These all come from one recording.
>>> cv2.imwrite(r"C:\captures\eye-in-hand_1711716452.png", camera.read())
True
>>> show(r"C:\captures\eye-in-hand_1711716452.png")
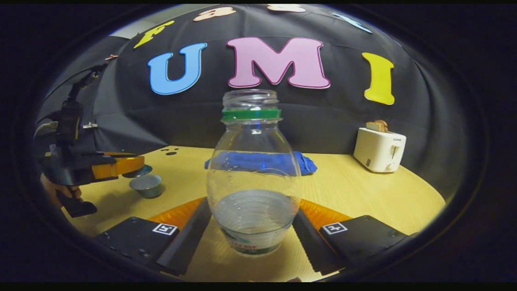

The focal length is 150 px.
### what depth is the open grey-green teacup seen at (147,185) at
It's 25.0 cm away.

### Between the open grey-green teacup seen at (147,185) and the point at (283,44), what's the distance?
About 66.5 cm.

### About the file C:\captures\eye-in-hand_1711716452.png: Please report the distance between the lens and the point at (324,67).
About 43.2 cm.

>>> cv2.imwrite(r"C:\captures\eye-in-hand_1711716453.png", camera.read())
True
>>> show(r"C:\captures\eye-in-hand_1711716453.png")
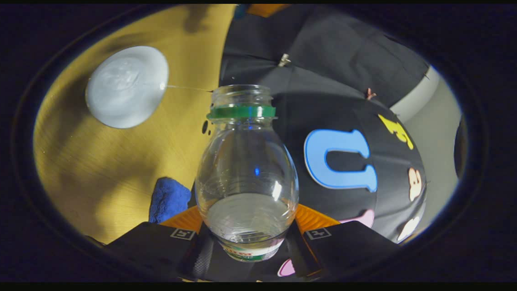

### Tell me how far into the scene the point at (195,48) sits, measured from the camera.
Maybe 20.7 cm.

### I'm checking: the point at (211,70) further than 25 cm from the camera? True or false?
true

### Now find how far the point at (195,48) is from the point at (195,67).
That's roughly 5.1 cm.

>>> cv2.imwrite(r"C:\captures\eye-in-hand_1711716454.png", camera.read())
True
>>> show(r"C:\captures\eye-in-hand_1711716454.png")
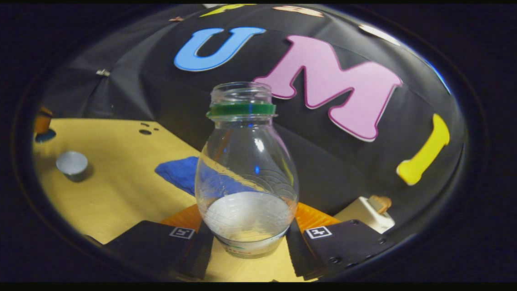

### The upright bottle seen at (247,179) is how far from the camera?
The camera is 7.1 cm from the upright bottle seen at (247,179).

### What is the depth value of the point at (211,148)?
7.6 cm.

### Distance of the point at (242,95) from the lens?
6.9 cm from the camera.

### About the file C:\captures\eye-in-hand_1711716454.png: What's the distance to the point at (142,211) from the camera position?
The camera is 15.8 cm from the point at (142,211).

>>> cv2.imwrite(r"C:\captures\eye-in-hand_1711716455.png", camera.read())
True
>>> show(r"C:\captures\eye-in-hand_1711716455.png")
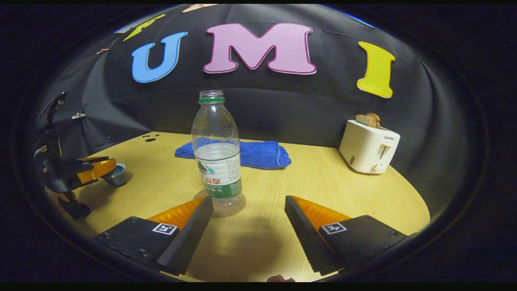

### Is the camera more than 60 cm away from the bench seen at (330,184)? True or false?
false

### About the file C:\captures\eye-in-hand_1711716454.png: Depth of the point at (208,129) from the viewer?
Around 45.7 cm.

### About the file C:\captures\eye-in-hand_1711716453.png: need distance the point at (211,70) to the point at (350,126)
~52.6 cm

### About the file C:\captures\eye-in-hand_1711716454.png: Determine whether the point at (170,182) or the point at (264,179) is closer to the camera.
The point at (264,179), I think.

